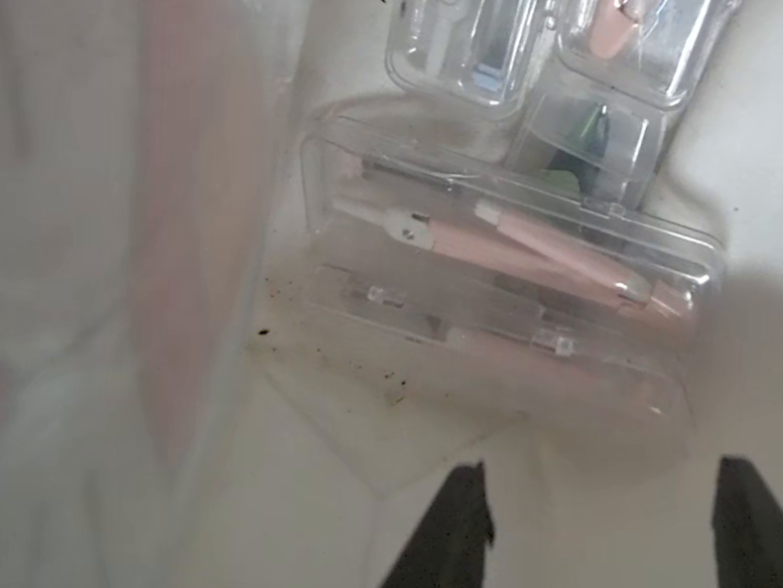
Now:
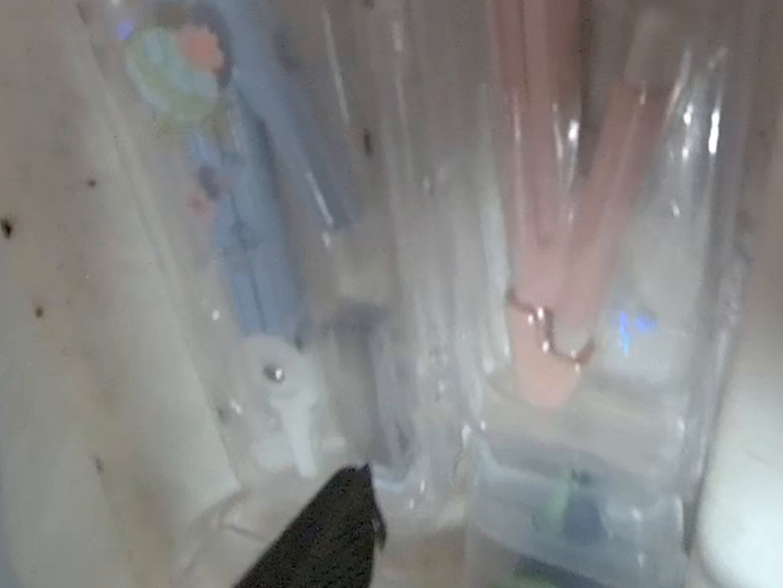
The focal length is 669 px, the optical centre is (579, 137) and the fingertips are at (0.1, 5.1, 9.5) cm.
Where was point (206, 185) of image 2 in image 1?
out of view
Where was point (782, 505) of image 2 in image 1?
[729, 134]
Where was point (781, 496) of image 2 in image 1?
[730, 128]
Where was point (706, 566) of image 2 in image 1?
[668, 174]
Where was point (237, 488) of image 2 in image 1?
[367, 85]
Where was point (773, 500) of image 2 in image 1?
[724, 131]
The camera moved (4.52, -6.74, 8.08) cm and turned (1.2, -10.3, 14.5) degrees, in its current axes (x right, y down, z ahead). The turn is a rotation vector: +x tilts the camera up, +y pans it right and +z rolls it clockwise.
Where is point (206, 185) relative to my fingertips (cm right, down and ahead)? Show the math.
In image 1: out of view, so can't triangulate
Estimated depth ~ 11.7 cm
Right of the camera = (x - centre x) * depth / focal length = (206 - 579) * 11.7 / 669 = -6.5 cm
Down from the camera = (y - centre y) * depth / focal length = (185 - 137) * 11.7 / 669 = 0.8 cm
From the fingertips = (right, down, depth) - fingertips = (-6.5, 0.8, 11.7) - (0.1, 5.1, 9.5) = (-6.6, -4.3, 2.2) cm
Between the fingers? no
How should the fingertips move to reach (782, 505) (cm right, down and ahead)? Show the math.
In image 1: (729, 134)
Lens distortion: small
Without the rotation = (729, 134) rotated by (-1.2, 10.3, -14.5) degrees = (856, 93)
Parallax in y = 93 - 505 = -412 px
Pixels from centre = 93 - 137 = -44 px
Depth = (focal length * move down - pixels from centre * move ahead) / parallax = (669 * (-6.74) - (-44) * 8.08) / (-412) = (-4509.06 - (-355.52)) / (-412) = -4153.54 / (-412) = 10.1 cm
Right of the camera ~ 3.1 cm
Down from the camera ~ 5.2 cm
From the fingertips = (right, down, depth) - fingertips = (3.1, 5.2, 10.1) - (0.1, 5.1, 9.5) = (3.0, 0.1, 0.6) cm
Between the fingers? maybe
